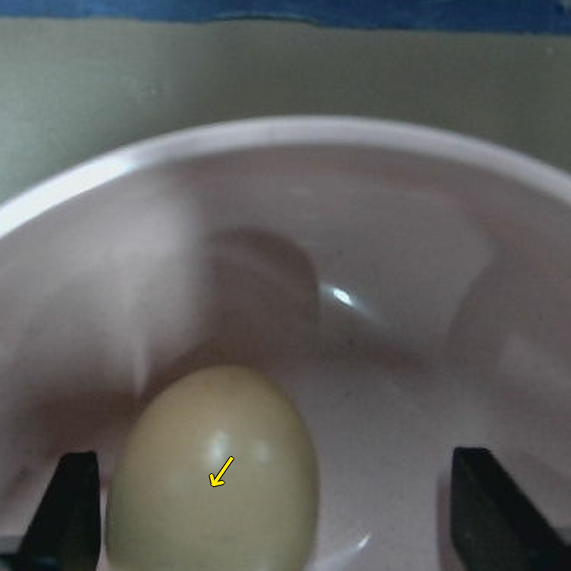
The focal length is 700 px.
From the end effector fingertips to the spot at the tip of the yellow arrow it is 4 cm.
